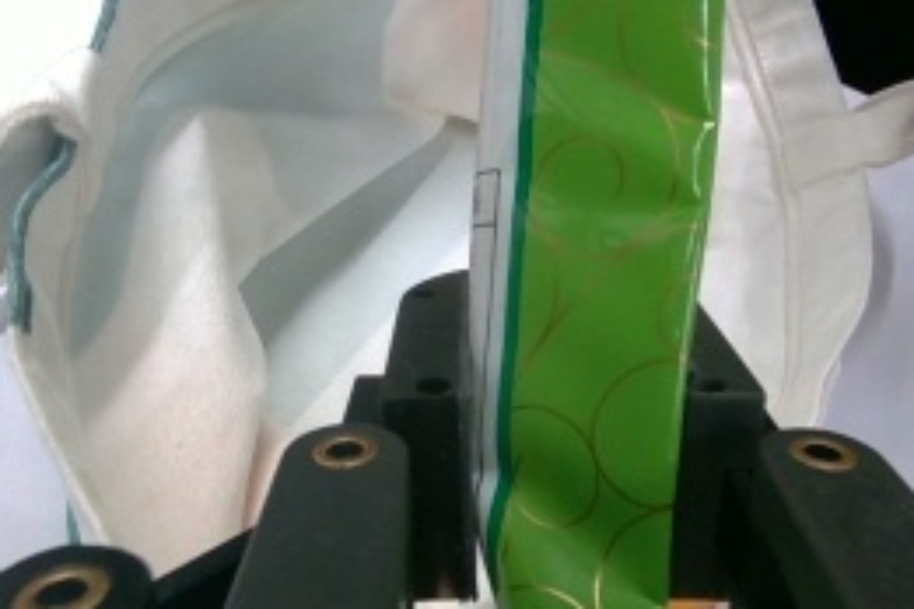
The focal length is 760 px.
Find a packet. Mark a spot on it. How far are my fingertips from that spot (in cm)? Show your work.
Where the fingertips would meet: pixel (523, 324), depth ≈ 10.8 cm
Packet: pixel (607, 288), depth ≈ 8.0 cm
Ahead = object depth - fingertip depth = 8.0 - 10.8 = -2.8 cm
Right of the fingertips ≈ 0.8 cm
Down from the fingertips ≈ -0.3 cm
Straight-line distance = √(ahead² + right² + down²) = √((-2.8)² + 0.8² + (-0.3)²) = 2.9 cm
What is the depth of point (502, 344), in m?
0.083
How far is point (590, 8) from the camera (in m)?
0.078
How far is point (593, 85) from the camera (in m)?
0.079
